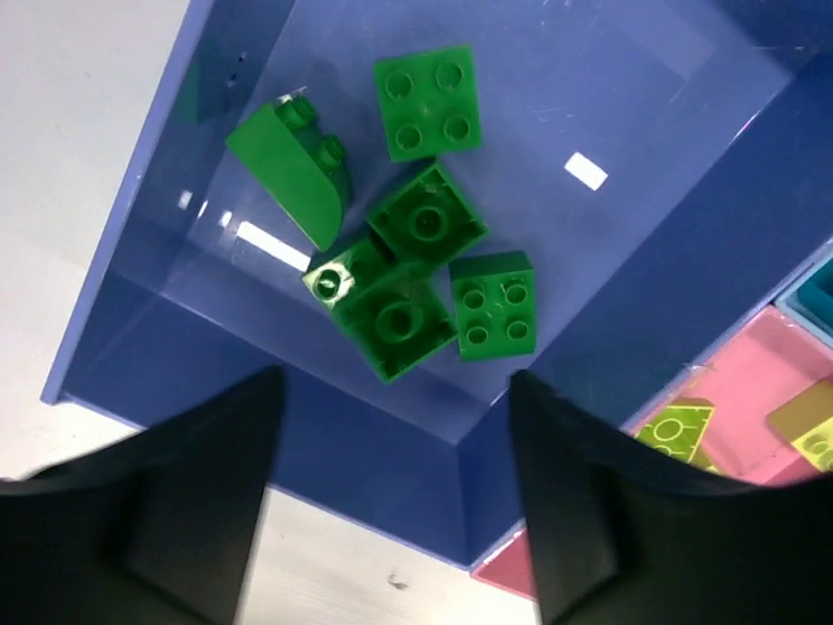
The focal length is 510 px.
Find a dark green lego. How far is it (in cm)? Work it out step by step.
Pixel: (426, 90)
Opposite edges: (382, 112), (477, 95)
Apparent span = √((477 - 382)² + (112 - 95)²) = 97 px
Physical span ≈ 3.1 cm
Distance from the camera = focal length · physical span / apparent span = 510 · 3.1 / 97 = 16.3 cm
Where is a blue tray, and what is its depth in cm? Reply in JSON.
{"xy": [693, 103], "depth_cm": 18.0}
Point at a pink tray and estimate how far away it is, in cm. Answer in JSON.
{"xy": [771, 361], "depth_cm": 23.7}
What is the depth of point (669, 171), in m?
0.192
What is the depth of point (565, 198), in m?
0.197
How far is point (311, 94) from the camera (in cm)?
17.6
